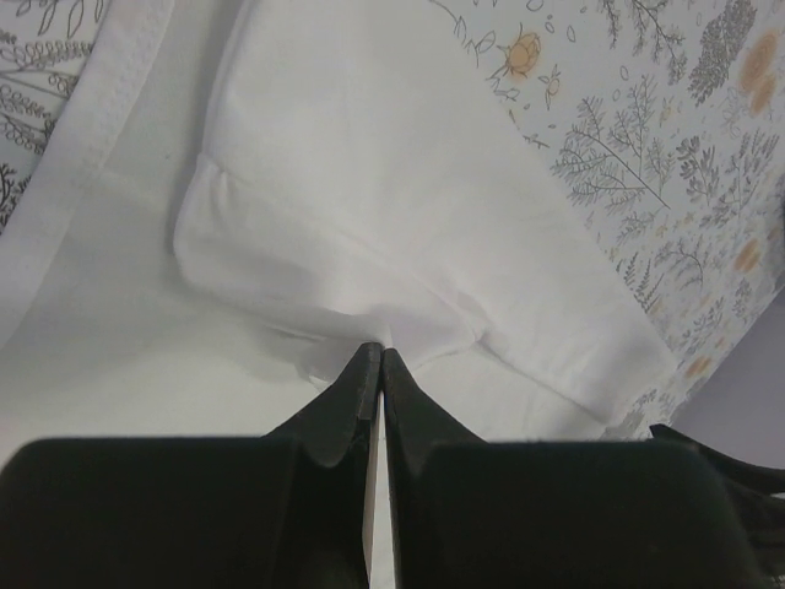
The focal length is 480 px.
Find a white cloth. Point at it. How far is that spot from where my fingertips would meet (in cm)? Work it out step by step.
Where the fingertips would meet: at (378, 357), depth ~ 14.9 cm
White cloth: at (363, 205), depth ~ 20.2 cm
Forward = object depth - fingertip depth = 20.2 - 14.9 = 5.3 cm
Right of the fingertips ~ -0.7 cm
Down from the fingertips ~ -5.7 cm
Distance = sqrt(forward**2 + right**2 + down**2) = sqrt(5.3**2 + (-0.7)**2 + (-5.7)**2) = 7.8 cm
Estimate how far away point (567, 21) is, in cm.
22.0
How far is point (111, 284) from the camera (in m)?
0.166
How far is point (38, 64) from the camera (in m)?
0.127
